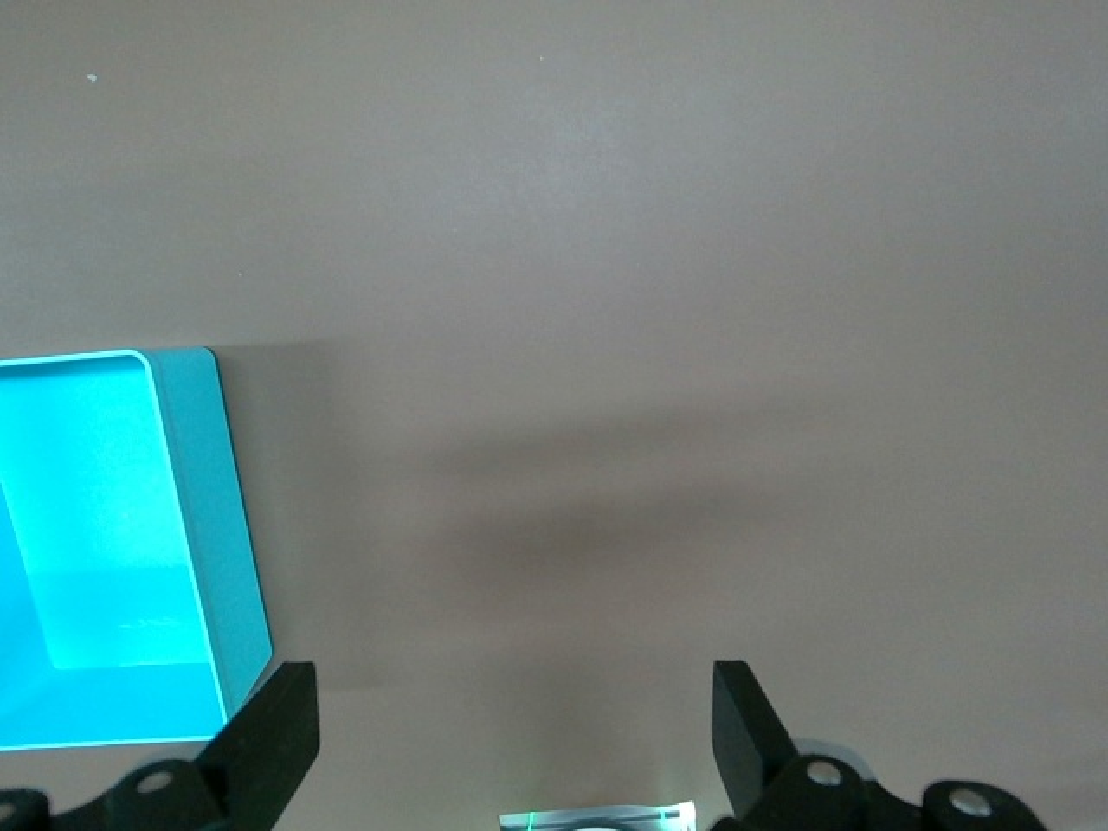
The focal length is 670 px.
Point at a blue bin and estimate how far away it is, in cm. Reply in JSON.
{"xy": [135, 632], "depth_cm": 63.3}
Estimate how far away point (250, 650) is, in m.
0.59
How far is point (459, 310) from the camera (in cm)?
55.3
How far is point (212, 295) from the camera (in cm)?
55.7
